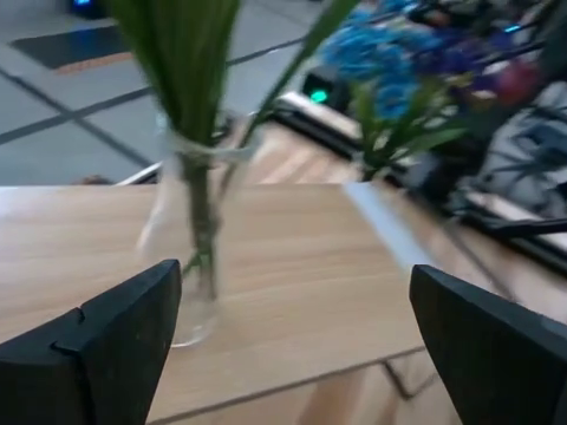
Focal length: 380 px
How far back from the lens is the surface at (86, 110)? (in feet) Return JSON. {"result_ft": 7.2}
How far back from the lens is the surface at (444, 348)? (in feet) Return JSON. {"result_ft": 0.3}
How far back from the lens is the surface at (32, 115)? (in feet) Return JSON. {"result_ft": 6.6}
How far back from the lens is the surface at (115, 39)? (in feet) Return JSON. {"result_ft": 9.4}
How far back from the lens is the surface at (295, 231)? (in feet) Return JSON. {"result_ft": 1.2}
